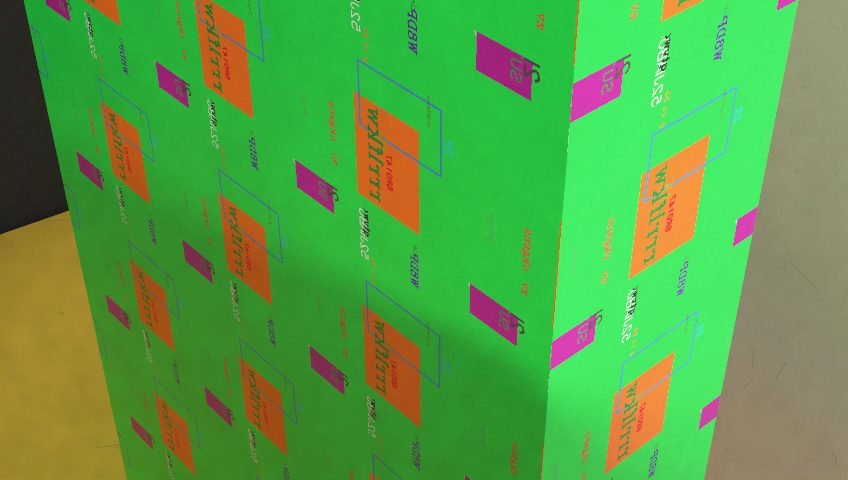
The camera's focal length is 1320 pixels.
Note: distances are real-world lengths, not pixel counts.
Point (x=171, y=340) lies at a distance from point (x=707, y=209) of about 7 inches.
Point (x=314, y=295) lies at a distance from point (x=282, y=473) of about 3 inches.
Point (x=752, y=189) lies at a distance from point (x=173, y=426) of about 8 inches.
